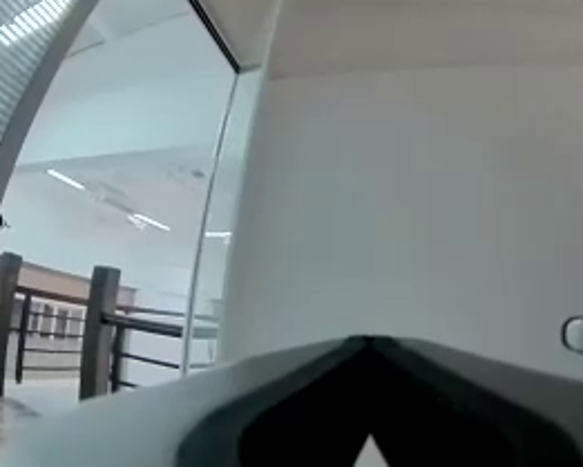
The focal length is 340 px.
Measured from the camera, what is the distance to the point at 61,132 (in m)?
2.889

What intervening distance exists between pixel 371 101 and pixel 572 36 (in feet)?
5.149

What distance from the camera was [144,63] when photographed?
2778mm

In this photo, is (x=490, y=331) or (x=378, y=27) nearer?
(x=490, y=331)

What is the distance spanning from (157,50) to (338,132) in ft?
6.978

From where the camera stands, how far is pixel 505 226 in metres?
1.352

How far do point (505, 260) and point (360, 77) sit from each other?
1312mm

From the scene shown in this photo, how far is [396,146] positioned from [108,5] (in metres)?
3.079

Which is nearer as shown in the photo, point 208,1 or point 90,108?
point 208,1

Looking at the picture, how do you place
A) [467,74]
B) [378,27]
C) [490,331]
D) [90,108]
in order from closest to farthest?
[490,331], [467,74], [378,27], [90,108]

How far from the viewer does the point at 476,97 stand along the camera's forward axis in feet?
5.069

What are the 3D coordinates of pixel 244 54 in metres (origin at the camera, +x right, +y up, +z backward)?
(-0.285, 0.941, -1.670)

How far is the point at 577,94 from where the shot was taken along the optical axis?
1.341 m

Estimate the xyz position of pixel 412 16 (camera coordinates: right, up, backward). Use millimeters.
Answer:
(808, 1542, -1966)

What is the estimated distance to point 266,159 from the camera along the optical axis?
6.033 feet

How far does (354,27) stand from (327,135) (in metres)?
0.993

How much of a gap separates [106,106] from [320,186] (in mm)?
2264

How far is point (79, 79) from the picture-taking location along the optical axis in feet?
10.022

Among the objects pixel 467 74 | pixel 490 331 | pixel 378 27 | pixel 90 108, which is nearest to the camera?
pixel 490 331

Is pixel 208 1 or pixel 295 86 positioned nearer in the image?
pixel 208 1

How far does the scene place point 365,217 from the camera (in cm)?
157.9

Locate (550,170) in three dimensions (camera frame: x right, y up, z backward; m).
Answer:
(1.268, 0.274, -1.324)

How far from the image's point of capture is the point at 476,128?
1.502 metres
